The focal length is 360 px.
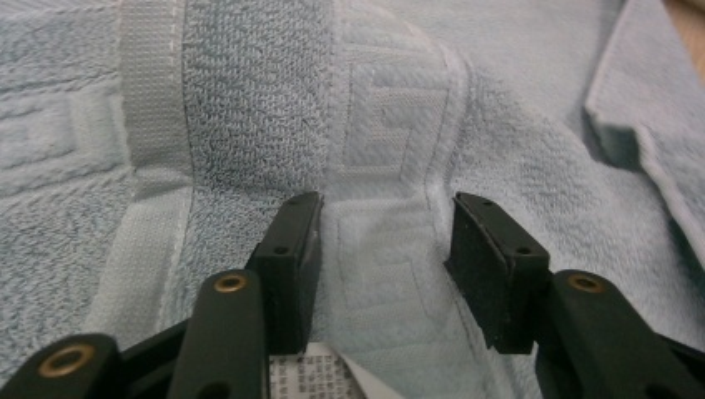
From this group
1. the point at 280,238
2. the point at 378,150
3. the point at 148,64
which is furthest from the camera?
the point at 378,150

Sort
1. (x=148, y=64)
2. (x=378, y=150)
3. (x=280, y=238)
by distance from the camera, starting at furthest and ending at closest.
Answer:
(x=378, y=150), (x=148, y=64), (x=280, y=238)

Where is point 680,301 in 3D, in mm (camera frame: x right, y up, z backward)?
(139, -43, -152)

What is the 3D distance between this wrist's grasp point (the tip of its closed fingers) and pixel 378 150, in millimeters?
29

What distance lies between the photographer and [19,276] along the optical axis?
0.288 feet

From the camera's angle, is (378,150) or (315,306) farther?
(378,150)

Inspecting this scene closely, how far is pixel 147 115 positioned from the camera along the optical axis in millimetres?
103

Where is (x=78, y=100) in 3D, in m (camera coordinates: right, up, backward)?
(-0.101, 0.037, -0.132)

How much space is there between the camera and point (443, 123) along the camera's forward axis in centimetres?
14.8

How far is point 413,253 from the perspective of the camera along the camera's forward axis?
0.13 m

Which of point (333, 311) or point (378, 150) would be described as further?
point (378, 150)

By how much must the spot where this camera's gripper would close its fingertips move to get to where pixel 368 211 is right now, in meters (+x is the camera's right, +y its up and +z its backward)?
(-0.004, -0.003, -0.025)

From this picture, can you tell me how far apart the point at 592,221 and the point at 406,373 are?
0.12m

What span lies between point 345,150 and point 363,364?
0.07 metres

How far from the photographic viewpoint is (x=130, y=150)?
104mm

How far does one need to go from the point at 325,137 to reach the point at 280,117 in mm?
17

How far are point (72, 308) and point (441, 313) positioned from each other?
10.0 cm

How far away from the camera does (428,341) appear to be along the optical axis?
0.345ft

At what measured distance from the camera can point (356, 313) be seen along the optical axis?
0.10 m

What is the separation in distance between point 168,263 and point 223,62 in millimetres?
56

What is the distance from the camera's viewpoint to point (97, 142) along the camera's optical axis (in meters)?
0.11

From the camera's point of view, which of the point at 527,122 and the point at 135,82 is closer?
the point at 135,82

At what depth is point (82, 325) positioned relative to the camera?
88mm

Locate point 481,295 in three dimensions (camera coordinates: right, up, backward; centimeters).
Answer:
(3.0, -2.2, -8.5)

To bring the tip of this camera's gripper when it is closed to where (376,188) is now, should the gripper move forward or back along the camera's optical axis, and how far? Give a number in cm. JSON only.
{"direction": "forward", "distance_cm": 2.9}

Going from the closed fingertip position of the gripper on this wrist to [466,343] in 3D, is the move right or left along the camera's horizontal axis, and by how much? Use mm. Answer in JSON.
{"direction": "right", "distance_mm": 24}

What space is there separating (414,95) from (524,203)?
0.07 m
